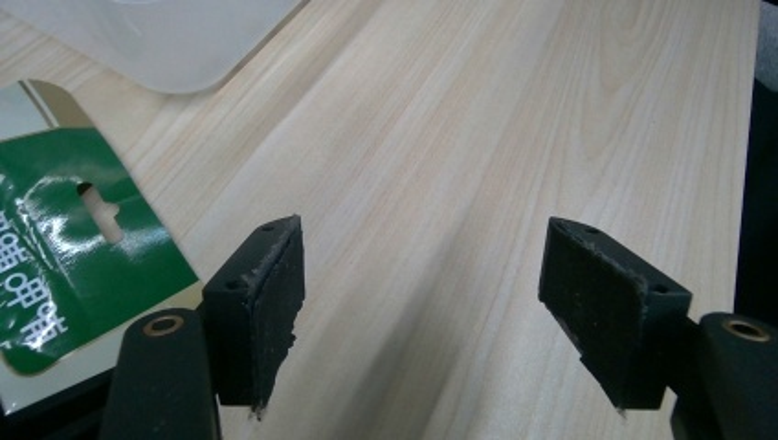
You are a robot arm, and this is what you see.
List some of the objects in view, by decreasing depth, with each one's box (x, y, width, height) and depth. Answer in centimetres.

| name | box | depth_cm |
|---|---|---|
| translucent plastic container | [0, 0, 306, 94] | 16.2 |
| green cardboard package | [0, 81, 200, 335] | 12.3 |

